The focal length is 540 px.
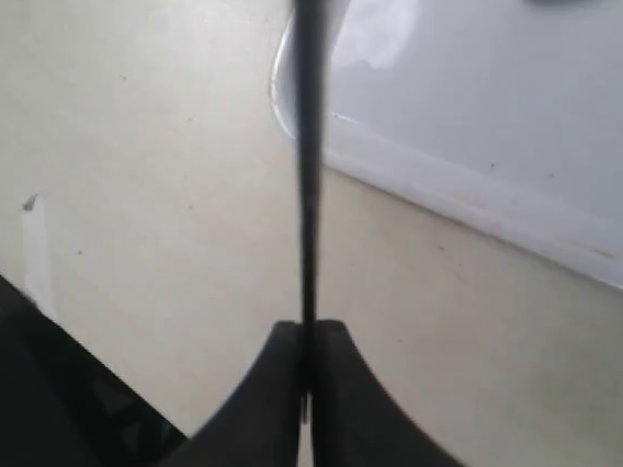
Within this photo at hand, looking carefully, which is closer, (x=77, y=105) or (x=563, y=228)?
(x=563, y=228)

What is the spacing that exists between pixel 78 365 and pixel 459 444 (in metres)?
0.209

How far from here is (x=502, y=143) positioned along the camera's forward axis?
18.6 centimetres

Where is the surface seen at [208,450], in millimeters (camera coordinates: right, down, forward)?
(-13, 28, 71)

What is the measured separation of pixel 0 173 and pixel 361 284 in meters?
0.217

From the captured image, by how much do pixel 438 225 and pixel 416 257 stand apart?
0.015 m

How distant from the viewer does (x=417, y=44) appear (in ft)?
0.646

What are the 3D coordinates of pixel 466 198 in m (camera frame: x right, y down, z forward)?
(0.054, -0.012, 0.188)

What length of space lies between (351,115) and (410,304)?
0.249ft

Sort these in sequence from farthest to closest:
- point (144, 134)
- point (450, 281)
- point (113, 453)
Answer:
point (113, 453) > point (144, 134) > point (450, 281)

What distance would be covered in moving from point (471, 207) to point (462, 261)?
0.021 meters

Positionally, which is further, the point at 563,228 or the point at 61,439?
the point at 61,439

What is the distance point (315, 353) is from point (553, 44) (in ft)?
0.453

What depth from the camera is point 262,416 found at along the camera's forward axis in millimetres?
80

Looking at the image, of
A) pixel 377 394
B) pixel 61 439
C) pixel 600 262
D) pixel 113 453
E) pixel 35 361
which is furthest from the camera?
pixel 113 453

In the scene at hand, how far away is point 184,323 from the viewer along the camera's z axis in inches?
9.86

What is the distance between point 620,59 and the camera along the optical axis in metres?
0.170

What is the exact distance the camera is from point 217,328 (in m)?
0.243

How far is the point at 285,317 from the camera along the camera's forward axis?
22.8 centimetres

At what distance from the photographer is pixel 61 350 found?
29.5cm

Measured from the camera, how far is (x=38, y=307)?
0.291m

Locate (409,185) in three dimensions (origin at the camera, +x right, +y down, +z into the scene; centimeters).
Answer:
(3.6, -1.7, 19.5)

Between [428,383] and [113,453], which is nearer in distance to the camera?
[428,383]
